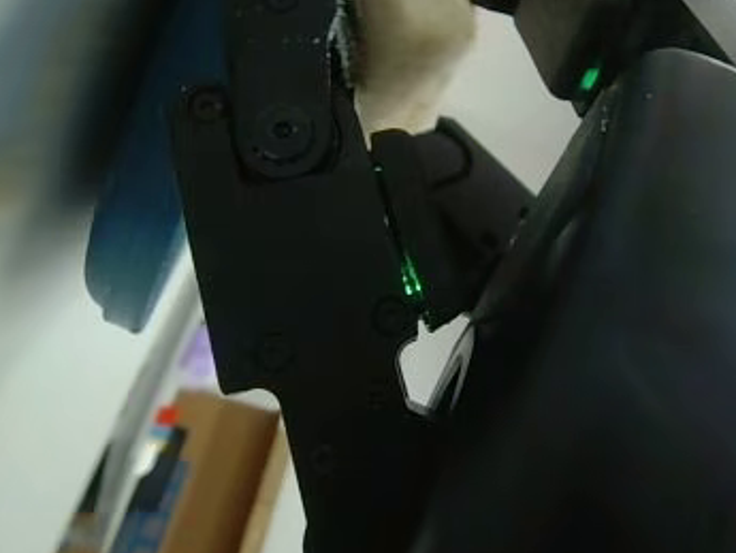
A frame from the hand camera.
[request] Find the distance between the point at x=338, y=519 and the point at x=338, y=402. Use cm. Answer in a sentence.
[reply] The point at x=338, y=519 and the point at x=338, y=402 are 1.2 cm apart.
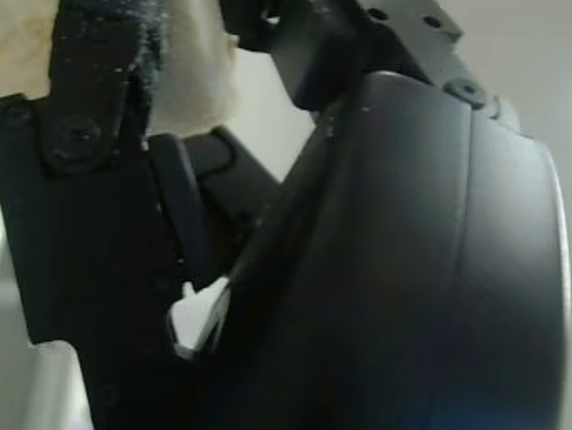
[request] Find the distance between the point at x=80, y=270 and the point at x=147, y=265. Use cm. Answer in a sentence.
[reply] The point at x=80, y=270 and the point at x=147, y=265 are 1.0 cm apart.
